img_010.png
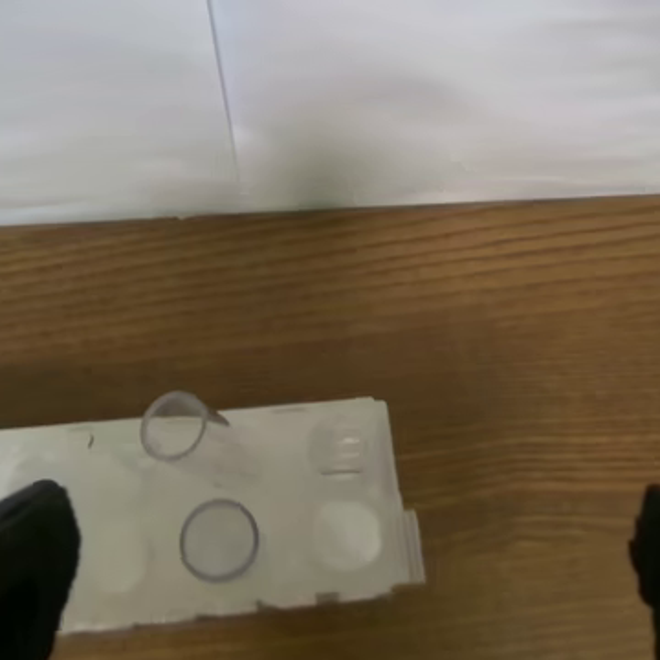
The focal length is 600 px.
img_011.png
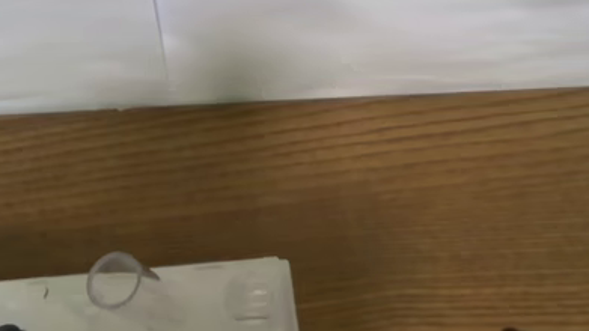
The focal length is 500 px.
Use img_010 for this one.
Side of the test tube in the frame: left.
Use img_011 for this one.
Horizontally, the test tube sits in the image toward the left.
